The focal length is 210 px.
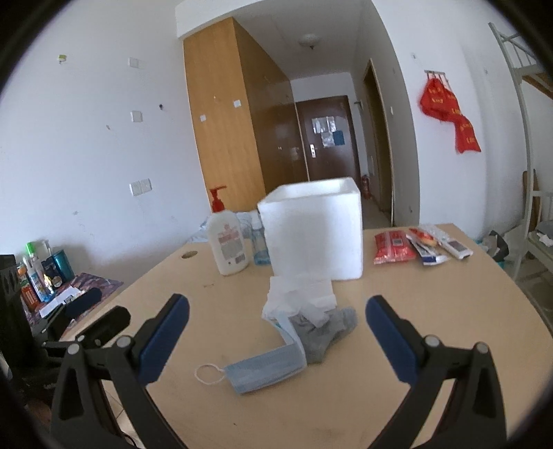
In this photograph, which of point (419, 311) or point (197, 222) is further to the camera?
point (197, 222)

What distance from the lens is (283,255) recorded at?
38.3 cm

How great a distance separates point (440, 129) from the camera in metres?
1.072

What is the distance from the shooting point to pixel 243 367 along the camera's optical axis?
0.203m

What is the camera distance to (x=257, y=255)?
0.492m

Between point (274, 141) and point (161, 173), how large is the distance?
49.72 inches

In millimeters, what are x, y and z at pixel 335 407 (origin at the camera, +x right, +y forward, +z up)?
(60, 159, -178)

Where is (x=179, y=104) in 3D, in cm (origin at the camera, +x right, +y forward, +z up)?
(-86.8, 148.6, 116.3)

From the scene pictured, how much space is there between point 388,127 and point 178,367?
2.411m

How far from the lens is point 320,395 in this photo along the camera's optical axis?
0.178 metres

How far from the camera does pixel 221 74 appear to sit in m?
1.433

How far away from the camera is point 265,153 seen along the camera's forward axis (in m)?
1.837

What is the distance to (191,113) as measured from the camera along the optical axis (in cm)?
164.8

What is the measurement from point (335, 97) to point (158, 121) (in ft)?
10.918

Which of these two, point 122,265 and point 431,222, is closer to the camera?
point 122,265

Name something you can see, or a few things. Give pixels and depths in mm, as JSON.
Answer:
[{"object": "grey sock", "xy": [323, 331], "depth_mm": 251}, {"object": "white pump bottle", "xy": [228, 242], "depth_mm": 454}, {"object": "white foam box", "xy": [312, 229], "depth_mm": 347}, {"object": "light blue face mask", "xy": [266, 367], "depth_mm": 203}]

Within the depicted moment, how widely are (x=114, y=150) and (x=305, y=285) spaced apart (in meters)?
1.368

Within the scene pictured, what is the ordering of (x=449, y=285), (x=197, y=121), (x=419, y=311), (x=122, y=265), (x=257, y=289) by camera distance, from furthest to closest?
(x=197, y=121), (x=122, y=265), (x=257, y=289), (x=449, y=285), (x=419, y=311)
